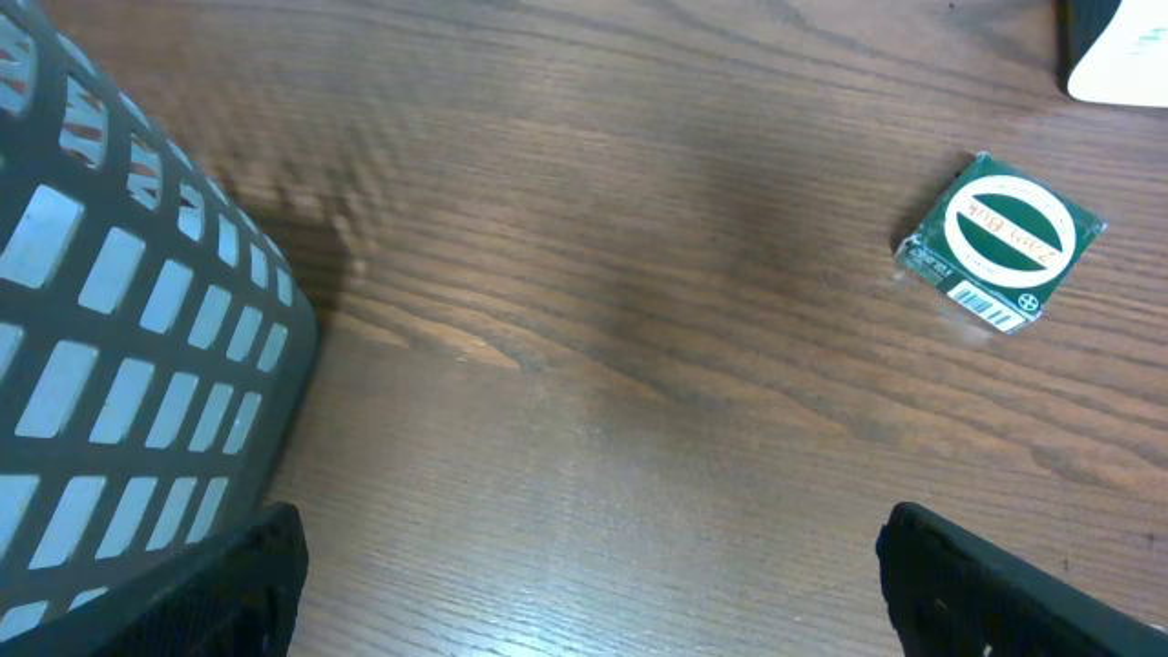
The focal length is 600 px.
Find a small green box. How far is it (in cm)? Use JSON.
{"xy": [1004, 236], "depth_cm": 27.4}
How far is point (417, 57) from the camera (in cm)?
36.6
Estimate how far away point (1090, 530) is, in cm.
25.8
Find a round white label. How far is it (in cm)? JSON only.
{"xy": [1004, 185], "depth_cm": 28.1}
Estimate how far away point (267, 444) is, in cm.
27.9
